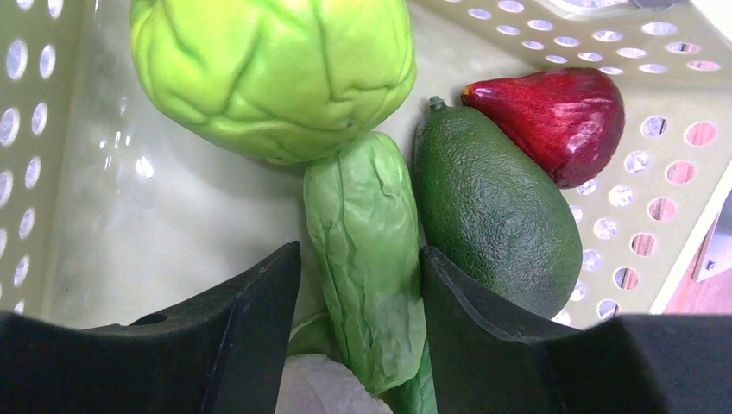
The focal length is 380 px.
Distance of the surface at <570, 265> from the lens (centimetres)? Close to 13.9 centimetres.
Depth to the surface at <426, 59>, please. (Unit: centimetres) That's 15.4 centimetres.
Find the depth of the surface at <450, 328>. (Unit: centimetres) Depth: 9.1 centimetres.
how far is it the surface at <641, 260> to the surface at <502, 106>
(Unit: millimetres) About 80 millimetres, straight-line.
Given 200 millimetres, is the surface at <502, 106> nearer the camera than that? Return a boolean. True
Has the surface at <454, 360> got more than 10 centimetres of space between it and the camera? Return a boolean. False
